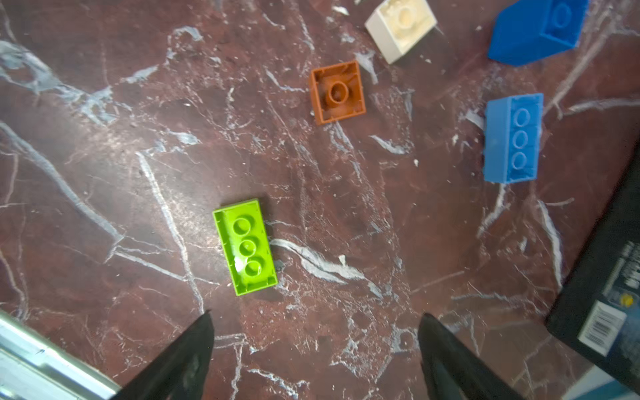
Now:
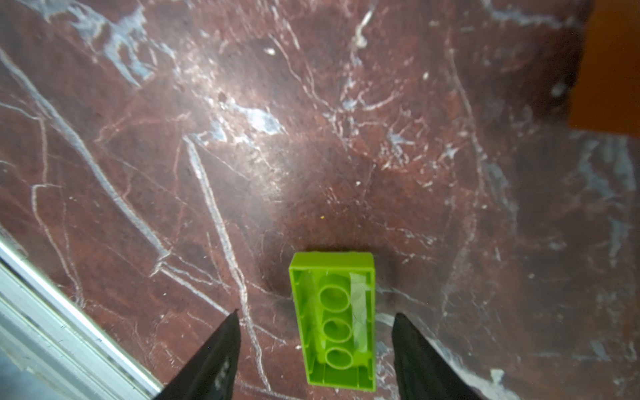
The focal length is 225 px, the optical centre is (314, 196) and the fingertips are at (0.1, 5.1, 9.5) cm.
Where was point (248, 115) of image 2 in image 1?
[178, 136]
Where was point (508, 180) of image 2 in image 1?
[308, 151]
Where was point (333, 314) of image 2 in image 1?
[243, 238]
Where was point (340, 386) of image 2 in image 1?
[257, 290]
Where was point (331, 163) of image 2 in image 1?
[227, 155]
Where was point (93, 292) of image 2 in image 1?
[41, 297]
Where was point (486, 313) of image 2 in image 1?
[324, 222]
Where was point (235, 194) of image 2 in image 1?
[174, 182]
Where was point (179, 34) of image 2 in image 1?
[134, 98]
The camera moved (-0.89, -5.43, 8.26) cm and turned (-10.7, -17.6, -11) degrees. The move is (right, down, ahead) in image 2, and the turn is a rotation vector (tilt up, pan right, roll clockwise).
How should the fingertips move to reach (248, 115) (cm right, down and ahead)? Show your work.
Same point in image 1: (178, 136)
Lens distortion: small, but non-square pixels can throw off triangulation
Depth ~ 8.2 cm
Right of the camera ~ -2.4 cm
Down from the camera ~ -2.7 cm
Offset = (right, down, depth) - fingertips = (-2.4, -2.7, 8.2) - (0.1, 5.1, 9.5) = (-2.5, -7.8, -1.3) cm
Between the fingers? no
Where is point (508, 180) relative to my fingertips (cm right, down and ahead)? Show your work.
Same point in image 1: (308, 151)
Lens distortion: small
Without the rotation = (308, 151) rotated by (10.7, 17.6, 11) degrees = (395, 108)
Shift in x = 395 - 508 = -113 px
Pixels from centre = 395 - 314 = 81 px
Depth = (focal length * move right - pixels from centre * move ahead) / shift = (225 * (-0.89) - 81 * 8.26) / (-113) = (-200.25 - 669.06) / (-113) = -869.31 / (-113) = 7.7 cm
Right of the camera = (x - centre x) * depth / focal length = (508 - 314) * 7.7 / 225 = 6.6 cm
Down from the camera = (y - centre y) * depth / focal length = (180 - 196) * 7.7 / 225 = -0.5 cm
Offset = (right, down, depth) - fingertips = (6.6, -0.5, 7.7) - (0.1, 5.1, 9.5) = (6.5, -5.6, -1.8) cm
Between the fingers? no
